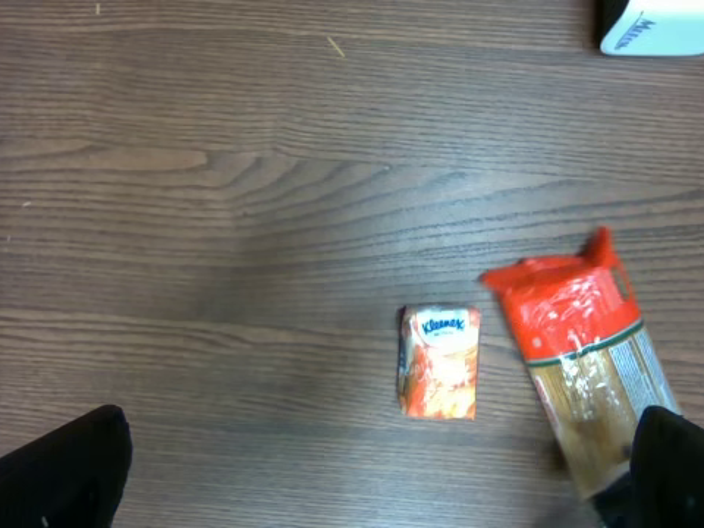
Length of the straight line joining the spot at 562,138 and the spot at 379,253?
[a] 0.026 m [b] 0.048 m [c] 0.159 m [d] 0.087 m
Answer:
c
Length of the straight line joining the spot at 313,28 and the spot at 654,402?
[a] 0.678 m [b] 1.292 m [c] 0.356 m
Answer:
c
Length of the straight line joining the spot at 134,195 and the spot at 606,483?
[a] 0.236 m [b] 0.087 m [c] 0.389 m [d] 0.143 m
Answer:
c
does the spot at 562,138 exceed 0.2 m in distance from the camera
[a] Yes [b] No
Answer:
a
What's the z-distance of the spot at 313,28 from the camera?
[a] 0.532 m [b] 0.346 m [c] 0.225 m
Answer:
b
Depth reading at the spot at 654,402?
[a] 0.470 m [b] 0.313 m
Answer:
b
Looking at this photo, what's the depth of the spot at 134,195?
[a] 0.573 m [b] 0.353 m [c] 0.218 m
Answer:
b
